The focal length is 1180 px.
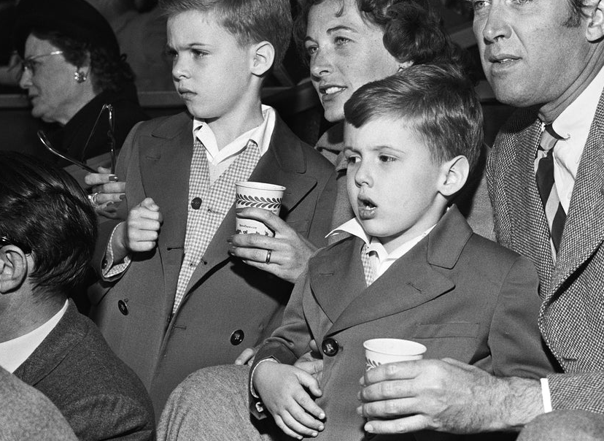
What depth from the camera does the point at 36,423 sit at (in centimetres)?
190

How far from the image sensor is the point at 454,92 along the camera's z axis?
118 inches

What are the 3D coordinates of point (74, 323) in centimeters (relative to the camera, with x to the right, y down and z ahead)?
(-56, 25, 294)

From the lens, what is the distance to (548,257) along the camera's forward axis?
2.93 m

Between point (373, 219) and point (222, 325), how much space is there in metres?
0.80

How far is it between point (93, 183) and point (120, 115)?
940mm

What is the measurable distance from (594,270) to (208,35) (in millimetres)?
1527

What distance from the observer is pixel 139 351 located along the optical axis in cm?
356

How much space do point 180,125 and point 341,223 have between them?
0.71 meters

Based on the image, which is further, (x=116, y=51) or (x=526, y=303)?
(x=116, y=51)

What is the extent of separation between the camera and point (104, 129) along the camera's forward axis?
4.82 meters

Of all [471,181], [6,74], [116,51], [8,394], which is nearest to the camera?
[8,394]

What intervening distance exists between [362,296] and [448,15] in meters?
2.81

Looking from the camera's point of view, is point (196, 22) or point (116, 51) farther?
point (116, 51)

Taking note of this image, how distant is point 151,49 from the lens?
7183mm

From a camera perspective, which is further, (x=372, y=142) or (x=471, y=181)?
(x=471, y=181)

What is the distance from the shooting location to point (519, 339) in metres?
2.74

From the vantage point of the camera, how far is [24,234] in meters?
2.91

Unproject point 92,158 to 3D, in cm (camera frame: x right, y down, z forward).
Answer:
(-83, -25, 472)

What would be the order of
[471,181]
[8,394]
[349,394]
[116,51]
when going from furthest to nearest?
[116,51]
[471,181]
[349,394]
[8,394]

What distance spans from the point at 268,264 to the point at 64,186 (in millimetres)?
565

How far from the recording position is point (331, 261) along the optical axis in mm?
3004

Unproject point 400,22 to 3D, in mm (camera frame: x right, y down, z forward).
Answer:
(297, -600, 3568)
